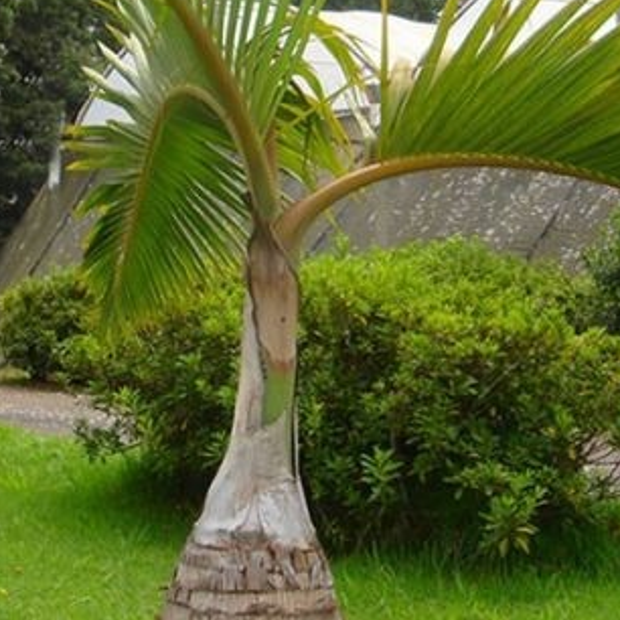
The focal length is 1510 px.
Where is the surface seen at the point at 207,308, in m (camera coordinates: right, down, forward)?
(-0.43, -0.01, 6.45)

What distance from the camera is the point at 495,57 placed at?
104 inches

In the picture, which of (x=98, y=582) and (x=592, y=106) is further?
(x=98, y=582)

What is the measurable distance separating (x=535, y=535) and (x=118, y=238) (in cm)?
265

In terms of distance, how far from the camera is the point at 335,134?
134 inches

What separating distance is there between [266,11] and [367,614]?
2.91 metres

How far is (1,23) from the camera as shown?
2621 centimetres

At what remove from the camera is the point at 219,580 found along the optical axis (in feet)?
9.20

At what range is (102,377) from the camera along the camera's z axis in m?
6.82

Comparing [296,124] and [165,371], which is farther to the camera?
[165,371]

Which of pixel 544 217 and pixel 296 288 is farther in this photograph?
pixel 544 217

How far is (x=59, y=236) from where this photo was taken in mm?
20924

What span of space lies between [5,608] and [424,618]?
4.62 ft

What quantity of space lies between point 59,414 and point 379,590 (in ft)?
22.4

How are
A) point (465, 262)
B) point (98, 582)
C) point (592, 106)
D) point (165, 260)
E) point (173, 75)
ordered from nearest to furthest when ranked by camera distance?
point (592, 106), point (173, 75), point (165, 260), point (98, 582), point (465, 262)

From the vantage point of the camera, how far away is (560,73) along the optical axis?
103 inches

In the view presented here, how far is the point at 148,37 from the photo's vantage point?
340cm

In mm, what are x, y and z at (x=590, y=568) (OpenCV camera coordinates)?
(1064, 977, 5808)

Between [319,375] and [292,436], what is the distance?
3046 mm

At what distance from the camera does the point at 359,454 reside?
19.4 feet

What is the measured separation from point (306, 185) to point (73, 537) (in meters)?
3.18

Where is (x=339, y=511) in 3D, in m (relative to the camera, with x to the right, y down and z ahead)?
(0.12, 0.80, 6.11)

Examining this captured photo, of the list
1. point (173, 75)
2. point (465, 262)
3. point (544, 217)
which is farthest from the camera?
point (544, 217)
